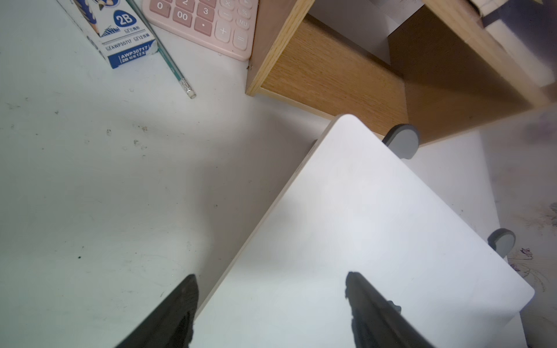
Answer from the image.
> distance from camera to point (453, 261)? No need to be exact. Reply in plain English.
About 18 centimeters from the camera.
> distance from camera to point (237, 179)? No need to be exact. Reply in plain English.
About 22 centimeters from the camera.
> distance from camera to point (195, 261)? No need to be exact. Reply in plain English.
About 19 centimeters from the camera.
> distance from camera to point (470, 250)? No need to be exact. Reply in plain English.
About 18 centimeters from the camera.
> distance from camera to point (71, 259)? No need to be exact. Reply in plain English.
About 15 centimeters from the camera.
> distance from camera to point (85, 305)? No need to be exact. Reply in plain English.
About 15 centimeters from the camera.
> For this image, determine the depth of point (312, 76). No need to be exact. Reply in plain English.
Depth: 28 centimeters.
